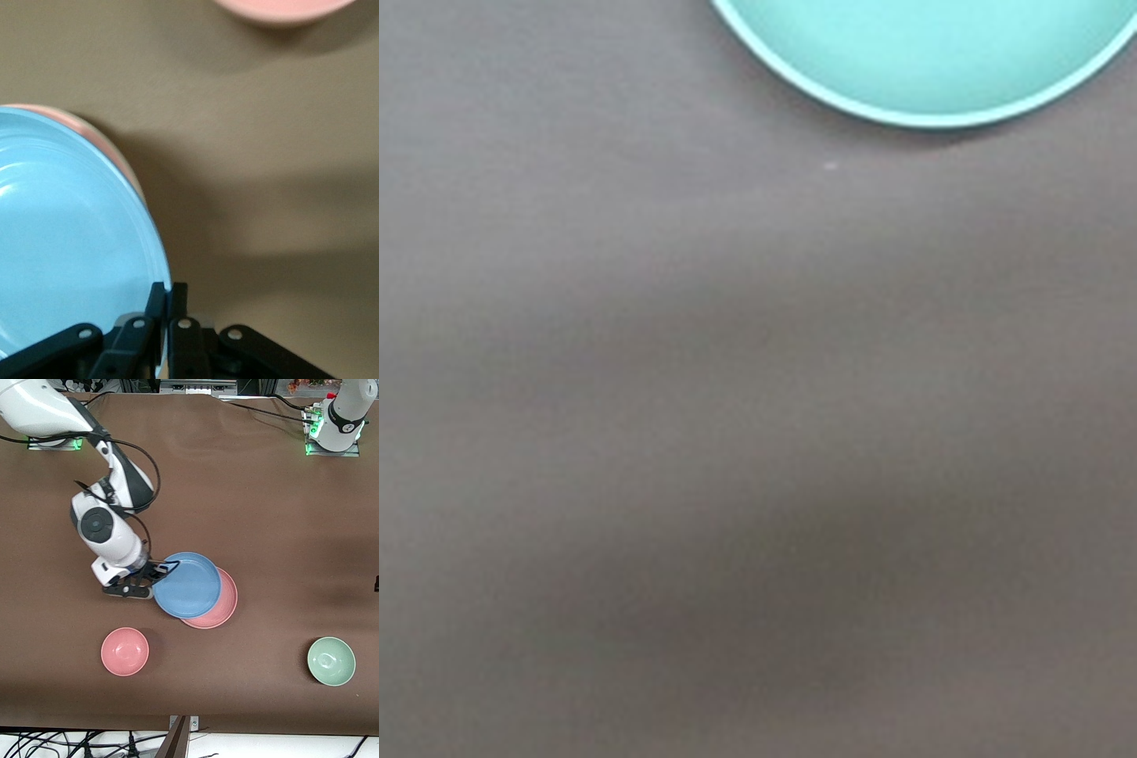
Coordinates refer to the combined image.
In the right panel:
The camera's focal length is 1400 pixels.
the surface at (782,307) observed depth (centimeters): 42
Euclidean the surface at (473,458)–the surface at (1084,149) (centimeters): 21
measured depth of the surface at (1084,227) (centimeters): 42
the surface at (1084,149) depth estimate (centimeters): 42
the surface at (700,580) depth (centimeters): 44
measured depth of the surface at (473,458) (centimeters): 43
